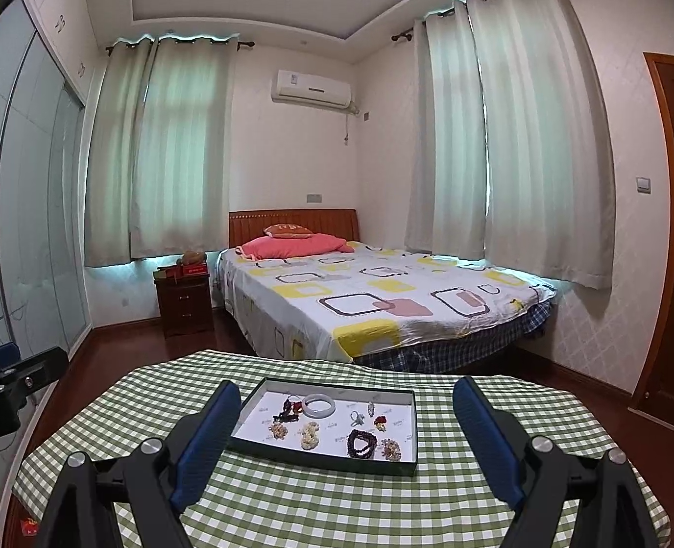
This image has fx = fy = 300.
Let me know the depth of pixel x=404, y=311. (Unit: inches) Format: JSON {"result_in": 39.2}
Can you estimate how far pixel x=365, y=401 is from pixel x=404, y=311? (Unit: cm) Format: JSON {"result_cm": 46.8}
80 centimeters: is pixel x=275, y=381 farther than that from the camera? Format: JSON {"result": false}
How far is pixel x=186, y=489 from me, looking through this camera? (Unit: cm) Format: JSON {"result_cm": 5.9}
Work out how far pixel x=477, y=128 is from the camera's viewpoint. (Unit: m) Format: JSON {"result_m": 1.726}
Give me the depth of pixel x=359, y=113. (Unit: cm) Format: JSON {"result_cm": 303.4}
